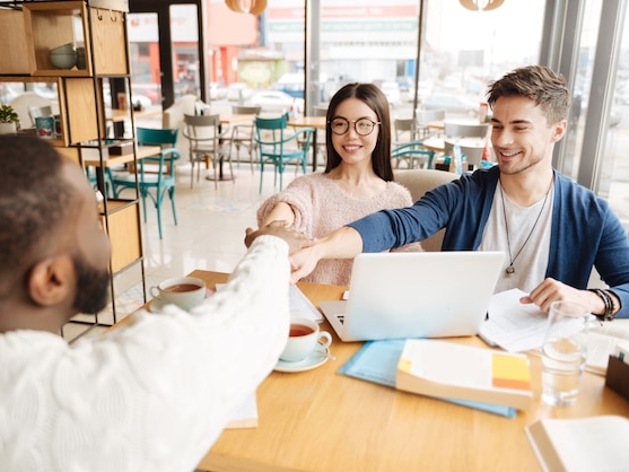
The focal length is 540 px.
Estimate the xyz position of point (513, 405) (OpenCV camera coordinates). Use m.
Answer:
(0.37, 0.31, 1.01)

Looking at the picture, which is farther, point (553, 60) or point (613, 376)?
point (553, 60)

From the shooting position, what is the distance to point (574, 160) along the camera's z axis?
459 centimetres

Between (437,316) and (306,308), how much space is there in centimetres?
37

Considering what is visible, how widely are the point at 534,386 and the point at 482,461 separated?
0.92 ft

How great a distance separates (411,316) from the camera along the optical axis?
1233 mm

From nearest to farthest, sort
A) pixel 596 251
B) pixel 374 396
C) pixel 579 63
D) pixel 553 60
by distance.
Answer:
pixel 374 396
pixel 596 251
pixel 579 63
pixel 553 60

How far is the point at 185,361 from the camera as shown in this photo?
0.67 metres

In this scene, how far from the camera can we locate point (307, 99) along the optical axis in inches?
306

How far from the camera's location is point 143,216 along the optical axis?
210 inches

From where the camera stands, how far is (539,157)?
1.74 metres

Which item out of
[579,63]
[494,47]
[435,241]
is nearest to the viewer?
[435,241]

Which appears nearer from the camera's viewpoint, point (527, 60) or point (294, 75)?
point (527, 60)

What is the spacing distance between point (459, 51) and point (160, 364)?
23.8 feet

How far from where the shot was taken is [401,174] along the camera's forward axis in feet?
7.92

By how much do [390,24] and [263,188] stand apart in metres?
2.85

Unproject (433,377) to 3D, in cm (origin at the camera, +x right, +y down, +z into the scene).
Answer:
(23, 27, 105)

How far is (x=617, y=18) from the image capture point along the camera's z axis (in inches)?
142

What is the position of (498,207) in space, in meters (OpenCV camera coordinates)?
(0.62, -0.10, 1.84)

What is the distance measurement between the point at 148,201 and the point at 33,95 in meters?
1.98

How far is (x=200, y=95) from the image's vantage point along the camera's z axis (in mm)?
8097

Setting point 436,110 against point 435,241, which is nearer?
point 435,241

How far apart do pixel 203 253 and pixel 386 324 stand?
328cm
